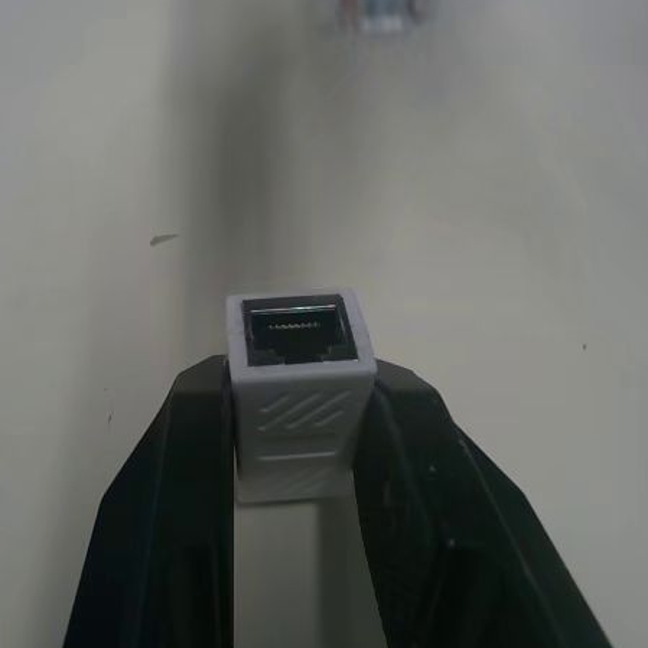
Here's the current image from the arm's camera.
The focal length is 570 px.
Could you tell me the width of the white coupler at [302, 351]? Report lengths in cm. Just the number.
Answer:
2.0
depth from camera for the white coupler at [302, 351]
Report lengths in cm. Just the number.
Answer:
8.5
